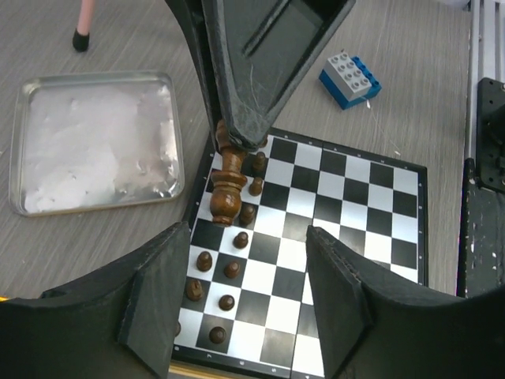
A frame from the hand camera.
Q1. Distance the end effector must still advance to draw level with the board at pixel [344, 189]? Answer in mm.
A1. 184 mm

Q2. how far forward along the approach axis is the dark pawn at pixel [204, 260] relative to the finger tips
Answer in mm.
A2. 87 mm

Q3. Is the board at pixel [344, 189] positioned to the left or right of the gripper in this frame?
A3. right

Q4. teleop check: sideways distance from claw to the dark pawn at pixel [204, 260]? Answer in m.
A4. 0.045 m to the left

